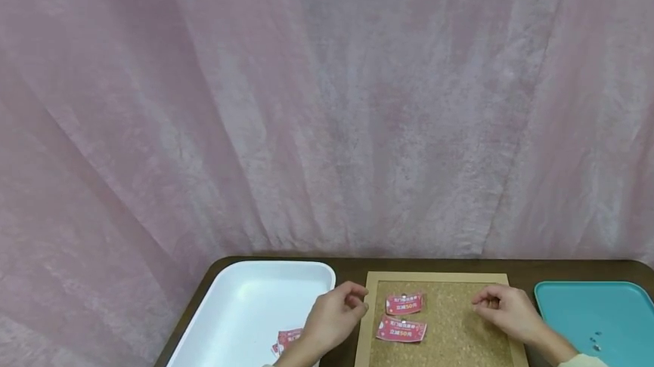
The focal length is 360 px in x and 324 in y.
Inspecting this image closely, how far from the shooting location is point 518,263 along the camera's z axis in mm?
800

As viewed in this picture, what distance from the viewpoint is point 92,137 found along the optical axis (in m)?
0.60

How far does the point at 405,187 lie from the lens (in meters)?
0.68

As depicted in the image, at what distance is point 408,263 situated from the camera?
879mm

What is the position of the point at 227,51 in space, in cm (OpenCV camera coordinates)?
(-13.9, -20.9, 55.1)

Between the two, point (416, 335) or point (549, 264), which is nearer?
point (416, 335)

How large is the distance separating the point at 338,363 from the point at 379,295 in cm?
16.0

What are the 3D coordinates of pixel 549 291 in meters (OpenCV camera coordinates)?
(0.454, 0.247, 0.684)

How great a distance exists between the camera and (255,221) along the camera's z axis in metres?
0.84

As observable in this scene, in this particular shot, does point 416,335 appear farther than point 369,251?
No

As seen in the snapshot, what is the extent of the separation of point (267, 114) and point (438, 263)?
558mm

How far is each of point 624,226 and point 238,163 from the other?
75.9 cm

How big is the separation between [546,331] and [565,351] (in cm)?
3.8

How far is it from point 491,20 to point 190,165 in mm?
568

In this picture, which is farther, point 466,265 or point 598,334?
point 466,265

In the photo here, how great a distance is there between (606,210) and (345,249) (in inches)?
21.76

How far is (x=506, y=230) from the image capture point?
0.72 meters

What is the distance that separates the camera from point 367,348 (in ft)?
2.20

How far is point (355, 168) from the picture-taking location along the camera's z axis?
26.16 inches

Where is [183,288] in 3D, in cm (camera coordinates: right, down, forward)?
(-30.0, 24.9, 84.9)

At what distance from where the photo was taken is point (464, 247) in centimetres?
78.1
